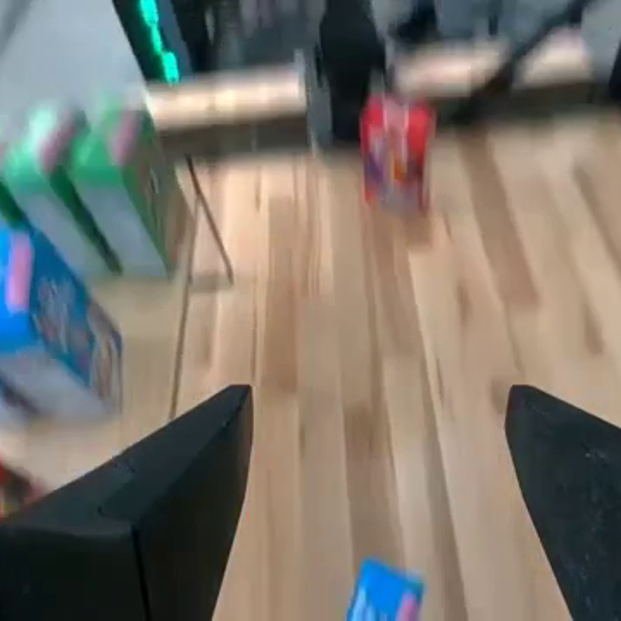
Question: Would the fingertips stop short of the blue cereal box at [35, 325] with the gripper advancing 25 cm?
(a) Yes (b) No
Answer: (b) No

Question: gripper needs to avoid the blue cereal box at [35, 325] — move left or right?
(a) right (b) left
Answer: (a) right

